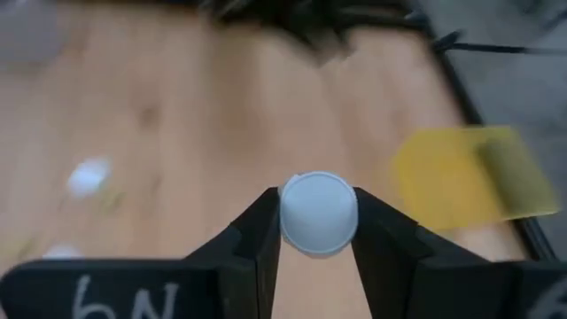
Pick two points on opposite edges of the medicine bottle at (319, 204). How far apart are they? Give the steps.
Real span: about 2.8 cm
Opposite edges: (319, 171), (319, 256)
Span in pixels = 256 - 171 = 85 px
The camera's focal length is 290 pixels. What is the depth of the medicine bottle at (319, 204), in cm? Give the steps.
Distance from the camera = focal length * real span / span in pixels = 290 * 2.8 / 85 = 9.6 cm
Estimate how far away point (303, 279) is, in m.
0.317
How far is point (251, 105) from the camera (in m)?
0.402
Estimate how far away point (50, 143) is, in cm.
31.1
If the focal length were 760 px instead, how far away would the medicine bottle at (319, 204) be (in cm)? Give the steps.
Distance from the camera = focal length * real span / span in pixels = 760 * 2.8 / 85 = 25.0 cm
